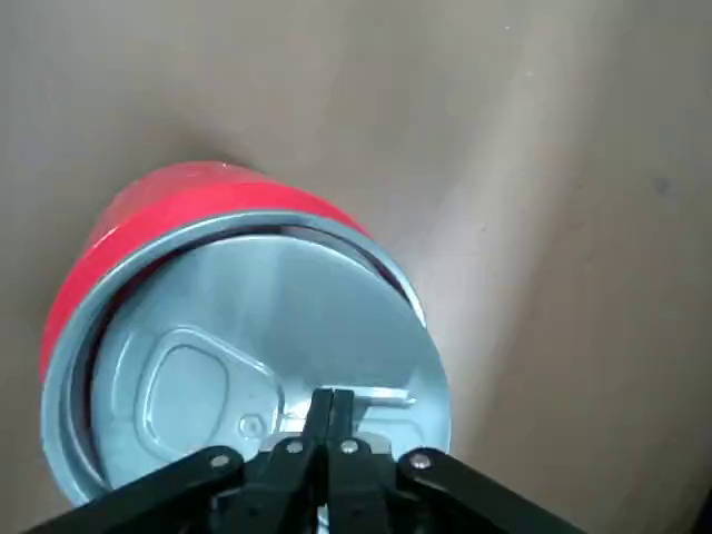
For this image, is the camera closer to point x=594, y=249 or not, when compared with the grey lid at x=261, y=312? Write 1 for yes and 0 for no.
0
how far away is point x=596, y=235 from the camera in this shot
Report lengths in inches. Leave out the unit.
22
How far from the camera would you say point x=571, y=435 is (inches)? Leave out the unit.
26
What's the distance to point x=76, y=92 from the camera position (inches)? Leave out the unit.
12
please estimate depth for point x=463, y=77
Report lengths in inches. Leave out the unit.
16
